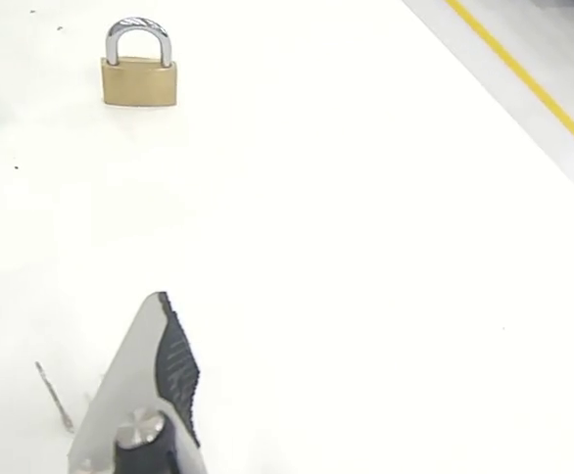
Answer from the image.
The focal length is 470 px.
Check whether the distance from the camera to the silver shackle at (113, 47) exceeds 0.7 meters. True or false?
false
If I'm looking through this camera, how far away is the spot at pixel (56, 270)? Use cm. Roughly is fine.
27 centimeters
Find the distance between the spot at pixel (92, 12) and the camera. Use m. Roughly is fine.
0.39 meters
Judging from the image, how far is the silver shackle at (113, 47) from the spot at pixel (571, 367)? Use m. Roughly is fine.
0.37 meters
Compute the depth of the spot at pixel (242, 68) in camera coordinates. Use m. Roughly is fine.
0.39 meters
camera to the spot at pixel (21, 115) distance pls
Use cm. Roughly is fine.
32 centimeters
